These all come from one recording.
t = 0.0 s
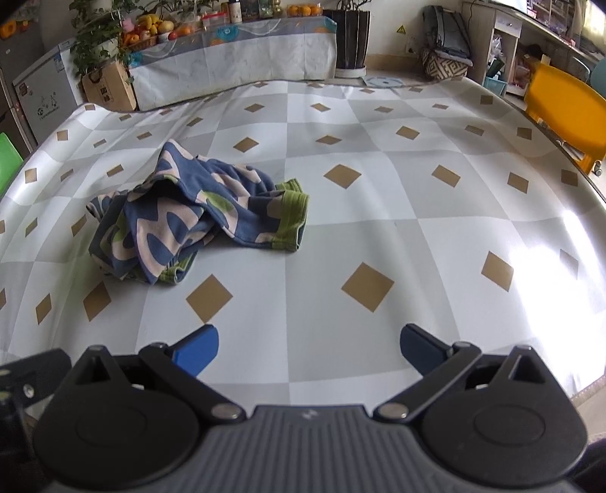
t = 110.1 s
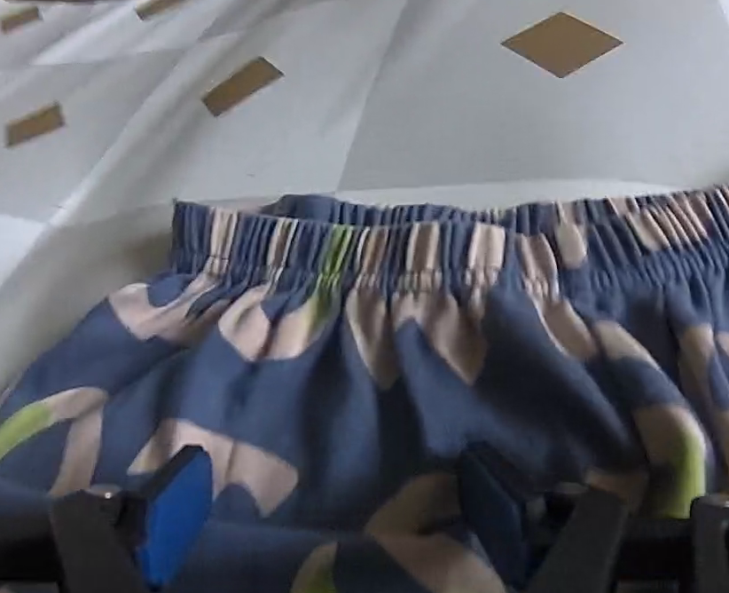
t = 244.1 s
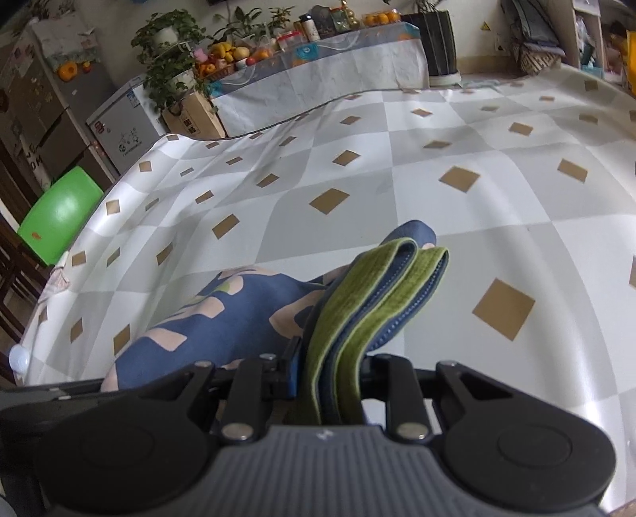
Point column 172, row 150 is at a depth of 0.86 m.
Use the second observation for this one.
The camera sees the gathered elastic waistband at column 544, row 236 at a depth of 0.19 m.
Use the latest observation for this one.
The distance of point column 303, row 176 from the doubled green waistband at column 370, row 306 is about 0.47 m.
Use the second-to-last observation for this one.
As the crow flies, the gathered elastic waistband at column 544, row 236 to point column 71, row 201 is 0.25 m.
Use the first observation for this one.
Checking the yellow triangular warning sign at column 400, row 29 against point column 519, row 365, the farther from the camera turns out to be the yellow triangular warning sign at column 400, row 29.
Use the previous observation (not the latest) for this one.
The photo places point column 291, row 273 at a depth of 0.21 m.
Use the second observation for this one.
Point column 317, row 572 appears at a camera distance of 0.14 m.
